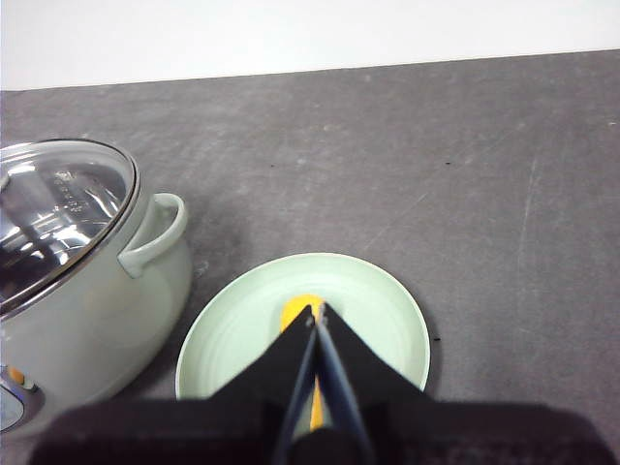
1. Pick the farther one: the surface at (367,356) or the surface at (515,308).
The surface at (515,308).
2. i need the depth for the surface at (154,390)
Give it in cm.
37 cm.
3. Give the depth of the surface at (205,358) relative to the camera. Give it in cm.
37 cm.
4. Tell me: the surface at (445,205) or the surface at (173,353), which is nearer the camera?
The surface at (173,353).
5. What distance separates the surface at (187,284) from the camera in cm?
40 cm.
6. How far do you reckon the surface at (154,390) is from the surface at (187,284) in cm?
9 cm.
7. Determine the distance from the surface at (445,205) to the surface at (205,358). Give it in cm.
29 cm.
